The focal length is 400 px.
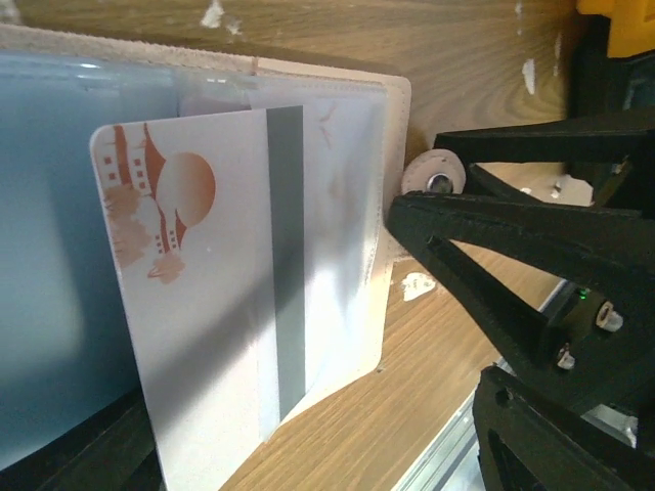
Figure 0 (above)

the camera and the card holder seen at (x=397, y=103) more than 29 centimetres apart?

no

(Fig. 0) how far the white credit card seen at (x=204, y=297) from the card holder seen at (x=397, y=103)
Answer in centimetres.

8

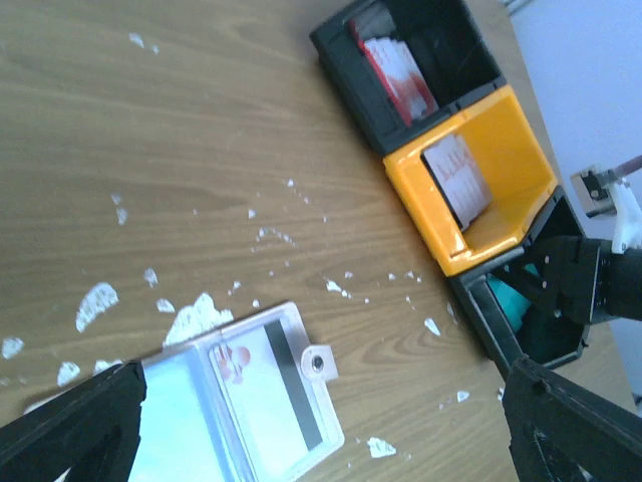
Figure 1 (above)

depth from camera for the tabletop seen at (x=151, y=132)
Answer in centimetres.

25

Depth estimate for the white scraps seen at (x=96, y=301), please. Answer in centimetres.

21

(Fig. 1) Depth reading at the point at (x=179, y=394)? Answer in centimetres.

22

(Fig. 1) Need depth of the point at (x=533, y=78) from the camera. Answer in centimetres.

71

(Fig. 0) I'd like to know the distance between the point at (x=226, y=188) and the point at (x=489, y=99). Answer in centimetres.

14

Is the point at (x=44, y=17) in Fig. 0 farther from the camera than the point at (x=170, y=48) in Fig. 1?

no

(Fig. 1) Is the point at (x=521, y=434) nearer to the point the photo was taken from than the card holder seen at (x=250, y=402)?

yes

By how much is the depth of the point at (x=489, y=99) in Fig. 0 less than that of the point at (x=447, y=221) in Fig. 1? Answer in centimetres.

17

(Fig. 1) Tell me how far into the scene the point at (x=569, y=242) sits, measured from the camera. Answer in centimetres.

31

